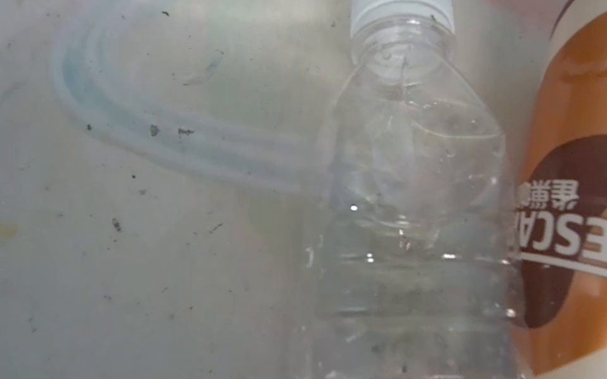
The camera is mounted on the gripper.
Prompt: Need the closer of the spot at pixel [554, 285] and the spot at pixel [92, 187] to the camera. Answer in a sentence.
Response: Looking at the spot at pixel [554, 285] and the spot at pixel [92, 187], what sits nearer the lens is the spot at pixel [554, 285].

Prompt: Need the closer of the spot at pixel [471, 52] and the spot at pixel [600, 216] to the camera. Answer in a sentence.
Response: Looking at the spot at pixel [471, 52] and the spot at pixel [600, 216], what sits nearer the lens is the spot at pixel [600, 216].

Prompt: In this picture, how far from the camera is the spot at pixel [127, 344], in cm? Roughly is fine. Answer in a sentence.
Response: From where the picture was taken, the spot at pixel [127, 344] is about 14 cm away.

Prompt: Work out how far the spot at pixel [318, 82] is from the camera's viewpoint. Give it in cm. Roughly is fine. Answer in a sentence.
Response: The spot at pixel [318, 82] is at a depth of 15 cm.

Prompt: Find the real distance, not the image one, between the spot at pixel [471, 52] and the spot at pixel [162, 179]. Give it in cm. Roughly is fine. Reply in plain English.
Response: Straight-line distance, the spot at pixel [471, 52] to the spot at pixel [162, 179]: 12 cm.

Prompt: Work out how far the spot at pixel [127, 344] is from the spot at pixel [554, 285]. Give it in cm. Roughly is fine. Answer in a sentence.
Response: The Euclidean distance from the spot at pixel [127, 344] to the spot at pixel [554, 285] measures 12 cm.

Prompt: what depth is the spot at pixel [162, 179] at
Give it in cm. Roughly is fine. Answer in a sentence.
Response: The spot at pixel [162, 179] is at a depth of 15 cm.

Prompt: How far is the spot at pixel [600, 216] to the spot at pixel [92, 187], in cm? Roughly is fine. Answer in a sentence.
Response: The actual distance between the spot at pixel [600, 216] and the spot at pixel [92, 187] is close to 15 cm.

